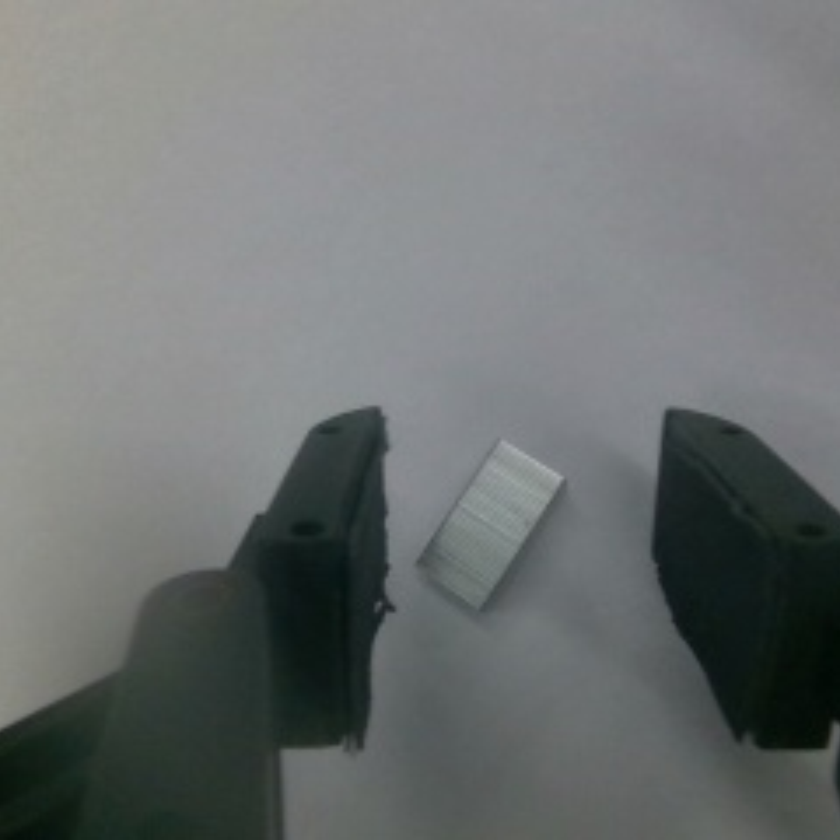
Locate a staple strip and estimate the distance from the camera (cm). (495, 523), 12.3 cm
